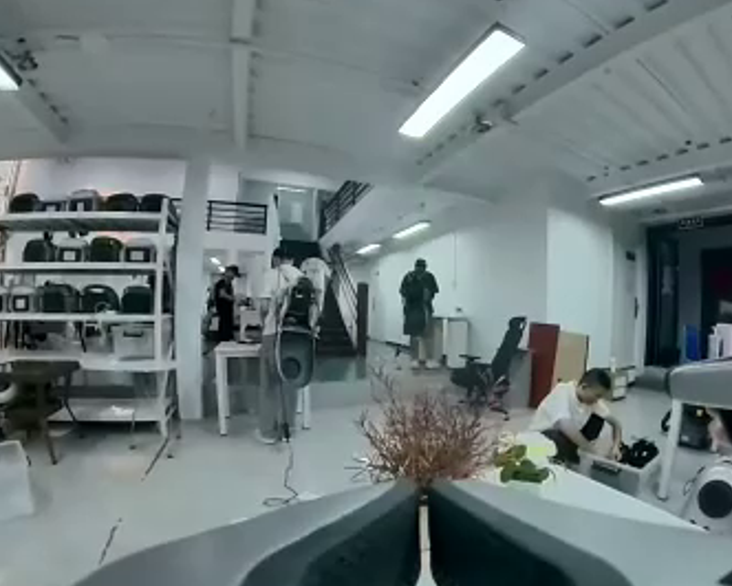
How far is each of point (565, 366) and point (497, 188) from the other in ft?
7.990

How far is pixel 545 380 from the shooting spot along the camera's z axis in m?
3.224

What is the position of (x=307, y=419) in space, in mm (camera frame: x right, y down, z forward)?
(-545, 1130, 2885)

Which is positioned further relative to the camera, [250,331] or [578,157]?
[250,331]

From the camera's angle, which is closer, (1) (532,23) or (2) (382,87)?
(1) (532,23)

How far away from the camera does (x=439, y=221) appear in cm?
501.4

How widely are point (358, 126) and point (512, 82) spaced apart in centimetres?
148.8

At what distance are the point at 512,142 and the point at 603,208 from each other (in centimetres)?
193.5

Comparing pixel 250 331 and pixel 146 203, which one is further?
pixel 250 331

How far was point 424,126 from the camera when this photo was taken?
2.272 m

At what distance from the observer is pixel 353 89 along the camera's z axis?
2530mm

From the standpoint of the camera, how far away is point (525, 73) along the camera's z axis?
2054 millimetres

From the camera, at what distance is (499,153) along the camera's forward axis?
328.0cm

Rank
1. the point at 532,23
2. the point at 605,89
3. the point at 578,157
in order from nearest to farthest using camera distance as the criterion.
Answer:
the point at 532,23 < the point at 605,89 < the point at 578,157

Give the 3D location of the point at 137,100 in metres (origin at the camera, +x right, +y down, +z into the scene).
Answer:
(-2.044, -1.705, 2.537)

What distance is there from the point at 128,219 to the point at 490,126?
299.6cm

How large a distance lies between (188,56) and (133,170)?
256.9 cm

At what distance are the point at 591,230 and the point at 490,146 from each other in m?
1.849

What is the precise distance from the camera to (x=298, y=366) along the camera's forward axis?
8.074ft

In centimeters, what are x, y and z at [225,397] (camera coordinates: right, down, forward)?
(-125.9, 90.5, 282.2)

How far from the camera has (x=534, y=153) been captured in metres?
3.151

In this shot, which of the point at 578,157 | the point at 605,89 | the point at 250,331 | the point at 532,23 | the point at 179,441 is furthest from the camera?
the point at 250,331

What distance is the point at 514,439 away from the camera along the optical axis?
49.6 cm
